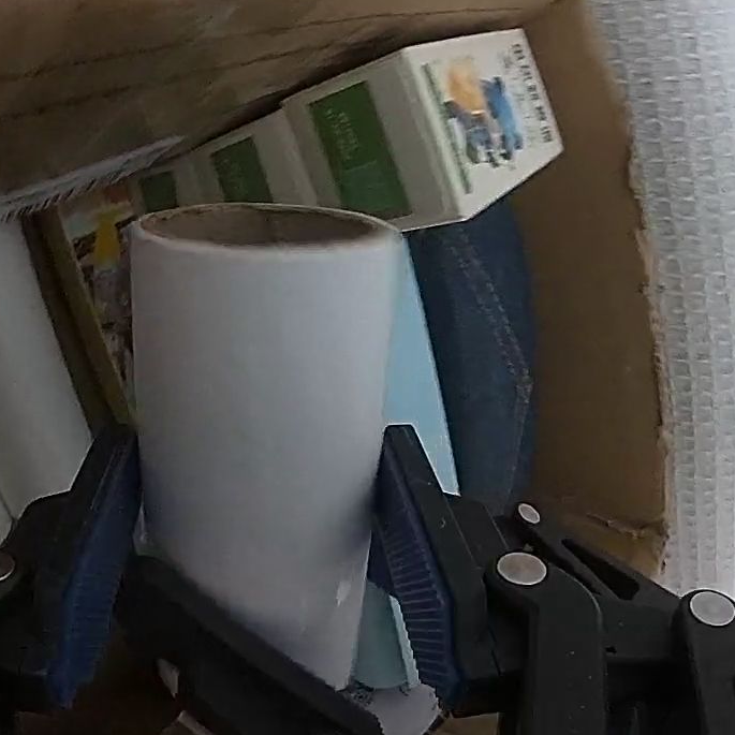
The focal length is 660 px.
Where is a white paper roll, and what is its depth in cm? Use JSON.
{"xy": [261, 409], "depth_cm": 9.1}
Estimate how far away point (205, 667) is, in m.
0.09
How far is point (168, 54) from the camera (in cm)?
10.9
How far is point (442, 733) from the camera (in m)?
0.18
